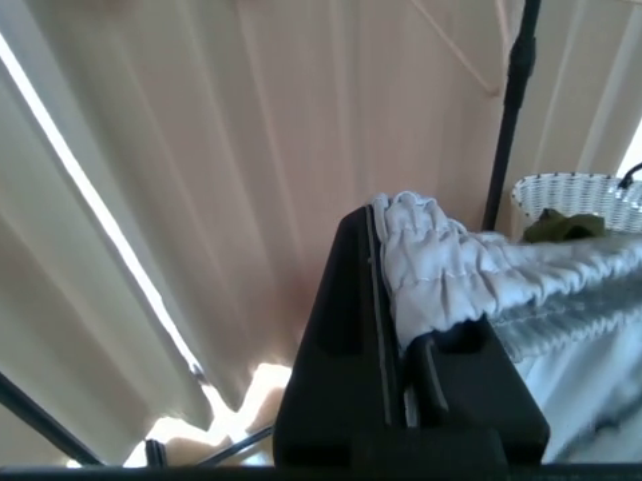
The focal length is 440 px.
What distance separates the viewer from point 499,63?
0.800 meters

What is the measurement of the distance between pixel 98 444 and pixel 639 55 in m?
1.517

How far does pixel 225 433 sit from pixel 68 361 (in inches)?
16.22

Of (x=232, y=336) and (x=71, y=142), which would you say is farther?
(x=232, y=336)

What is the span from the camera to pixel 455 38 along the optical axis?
0.719m

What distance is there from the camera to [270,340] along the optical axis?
1002 millimetres

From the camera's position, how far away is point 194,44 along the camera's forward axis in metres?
0.531

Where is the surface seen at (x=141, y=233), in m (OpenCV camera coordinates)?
(-0.261, -0.011, 0.650)

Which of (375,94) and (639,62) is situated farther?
(639,62)

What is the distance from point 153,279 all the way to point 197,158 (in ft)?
0.710

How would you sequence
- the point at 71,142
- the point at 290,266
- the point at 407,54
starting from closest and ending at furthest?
1. the point at 71,142
2. the point at 407,54
3. the point at 290,266

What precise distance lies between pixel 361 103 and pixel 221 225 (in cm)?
31.1

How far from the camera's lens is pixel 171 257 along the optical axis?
0.726 m

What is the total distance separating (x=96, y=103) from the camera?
21.03 inches

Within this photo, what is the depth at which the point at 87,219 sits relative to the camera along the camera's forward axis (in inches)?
23.78

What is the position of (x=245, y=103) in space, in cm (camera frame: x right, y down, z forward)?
(-11.0, -20.0, 64.1)

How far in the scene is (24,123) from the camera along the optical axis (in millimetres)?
504

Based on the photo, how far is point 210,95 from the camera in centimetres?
57.6

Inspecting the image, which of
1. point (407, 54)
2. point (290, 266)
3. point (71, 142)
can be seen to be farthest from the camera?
point (290, 266)

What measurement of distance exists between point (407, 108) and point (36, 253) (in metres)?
0.636

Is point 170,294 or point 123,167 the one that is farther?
point 170,294

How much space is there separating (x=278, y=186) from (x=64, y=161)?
0.326 metres

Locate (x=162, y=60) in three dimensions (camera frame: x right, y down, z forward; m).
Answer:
(-0.197, -0.225, 0.554)
